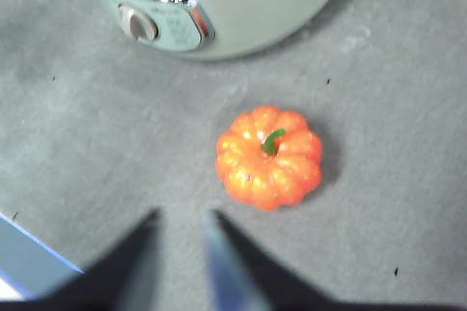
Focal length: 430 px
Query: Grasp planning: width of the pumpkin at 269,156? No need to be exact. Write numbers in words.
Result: Eight centimetres
